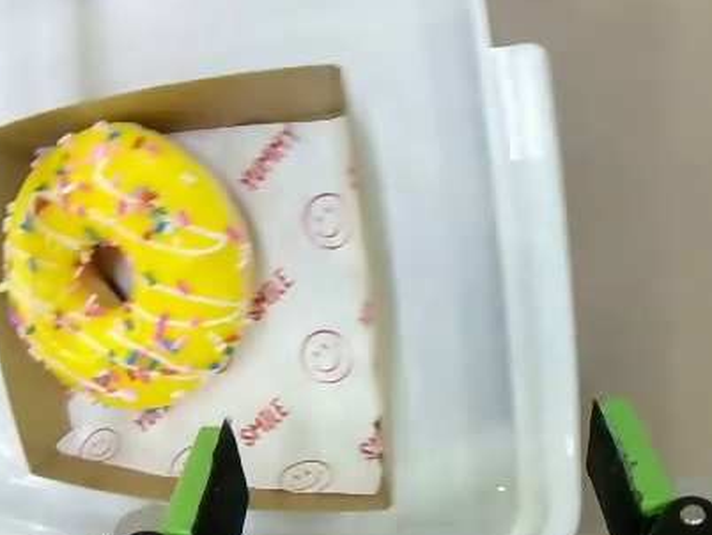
Input: i need the depth for point 682,479
[centimetres] Round it.
Output: 19 centimeters
Input: How far apart are point 681,342 and point 629,268 in real space, point to point? [centimetres] Round it.
Output: 3 centimeters
Input: In this picture, how far from the camera is point 116,296? [centimetres] Round it.
Output: 21 centimeters
Input: please estimate depth for point 479,114
[centimetres] Round it.
Output: 18 centimeters
Input: Let me know the depth of point 681,342. [centimetres] Round it.
Output: 19 centimeters
Input: Can you tell how far point 574,245 is from the camera? [centimetres] Round it.
Output: 19 centimeters
